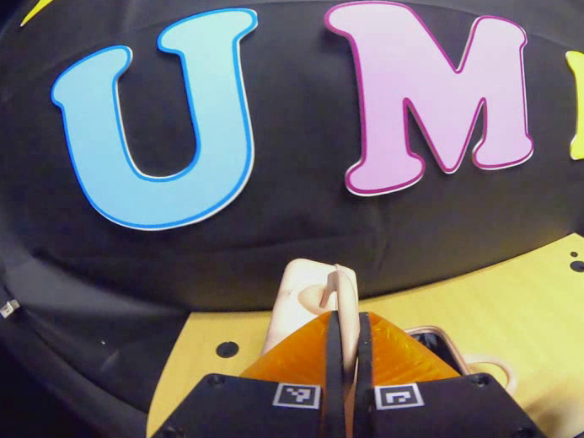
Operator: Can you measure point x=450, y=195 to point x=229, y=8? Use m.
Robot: 0.450 m.
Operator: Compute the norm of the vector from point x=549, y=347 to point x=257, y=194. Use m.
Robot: 0.588 m.
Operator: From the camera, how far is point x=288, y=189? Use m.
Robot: 0.357 m.
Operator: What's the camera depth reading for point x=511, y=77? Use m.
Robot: 0.262 m.
